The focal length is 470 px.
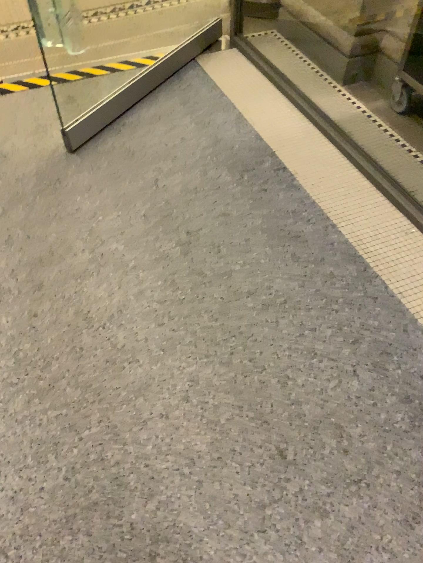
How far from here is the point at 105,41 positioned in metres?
2.81

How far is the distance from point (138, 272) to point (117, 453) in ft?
2.02

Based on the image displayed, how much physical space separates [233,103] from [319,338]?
138 cm

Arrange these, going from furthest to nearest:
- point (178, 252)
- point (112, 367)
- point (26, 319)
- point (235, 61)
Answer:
point (235, 61) > point (178, 252) > point (26, 319) > point (112, 367)

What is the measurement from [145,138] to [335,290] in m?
1.13

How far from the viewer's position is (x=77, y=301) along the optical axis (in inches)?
60.0

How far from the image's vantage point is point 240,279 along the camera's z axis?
1587mm

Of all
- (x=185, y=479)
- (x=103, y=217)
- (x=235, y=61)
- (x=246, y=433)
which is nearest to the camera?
(x=185, y=479)

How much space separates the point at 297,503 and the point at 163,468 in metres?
0.34

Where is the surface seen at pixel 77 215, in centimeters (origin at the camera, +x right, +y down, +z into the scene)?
(-51, -23, 179)

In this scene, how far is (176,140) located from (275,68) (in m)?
0.87

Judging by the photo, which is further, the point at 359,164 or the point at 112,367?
the point at 359,164

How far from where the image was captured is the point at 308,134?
7.05ft

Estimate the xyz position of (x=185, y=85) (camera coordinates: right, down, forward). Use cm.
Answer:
(-13, -99, 242)

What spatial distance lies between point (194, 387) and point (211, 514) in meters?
0.34

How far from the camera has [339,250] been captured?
1670 millimetres

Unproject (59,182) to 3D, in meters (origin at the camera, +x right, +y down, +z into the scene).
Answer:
(-0.62, -0.38, 1.92)

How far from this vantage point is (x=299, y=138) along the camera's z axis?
2.12 metres

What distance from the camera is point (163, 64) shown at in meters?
2.45

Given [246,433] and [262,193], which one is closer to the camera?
[246,433]

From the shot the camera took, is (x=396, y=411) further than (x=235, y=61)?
No

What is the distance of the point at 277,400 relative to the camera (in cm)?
131

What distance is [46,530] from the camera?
110 cm
